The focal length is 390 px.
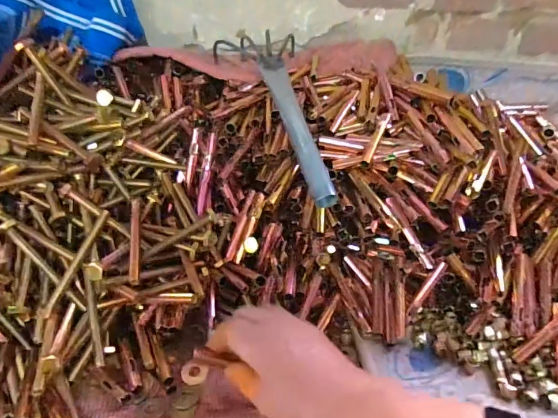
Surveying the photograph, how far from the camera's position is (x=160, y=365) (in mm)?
359

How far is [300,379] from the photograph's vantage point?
27.4 centimetres

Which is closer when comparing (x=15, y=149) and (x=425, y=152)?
(x=15, y=149)

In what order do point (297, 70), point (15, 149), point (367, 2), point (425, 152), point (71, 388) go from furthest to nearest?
point (367, 2) → point (297, 70) → point (425, 152) → point (15, 149) → point (71, 388)

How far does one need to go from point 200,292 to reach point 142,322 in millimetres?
74

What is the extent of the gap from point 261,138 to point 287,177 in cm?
6.5

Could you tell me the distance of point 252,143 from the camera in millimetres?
460

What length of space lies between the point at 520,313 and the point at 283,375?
0.869ft

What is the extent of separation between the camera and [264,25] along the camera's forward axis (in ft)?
1.934

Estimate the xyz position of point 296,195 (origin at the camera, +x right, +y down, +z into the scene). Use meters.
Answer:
(0.019, -0.015, 0.432)

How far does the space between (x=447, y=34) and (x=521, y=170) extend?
325 mm

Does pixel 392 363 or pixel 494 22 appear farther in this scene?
pixel 494 22

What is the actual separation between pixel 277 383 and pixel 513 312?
265 mm

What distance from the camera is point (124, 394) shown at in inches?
13.44

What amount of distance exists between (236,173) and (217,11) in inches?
11.10

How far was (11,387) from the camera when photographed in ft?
1.103

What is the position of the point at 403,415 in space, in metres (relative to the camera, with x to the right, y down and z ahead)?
(0.078, 0.129, 0.248)

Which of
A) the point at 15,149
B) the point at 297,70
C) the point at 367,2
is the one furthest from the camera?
the point at 367,2

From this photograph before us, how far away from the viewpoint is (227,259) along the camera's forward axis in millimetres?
435

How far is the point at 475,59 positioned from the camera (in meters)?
0.614

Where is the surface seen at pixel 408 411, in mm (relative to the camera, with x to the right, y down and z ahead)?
(81, 127, 248)

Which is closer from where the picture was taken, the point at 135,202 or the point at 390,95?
the point at 135,202

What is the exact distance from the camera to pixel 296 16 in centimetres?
59.2
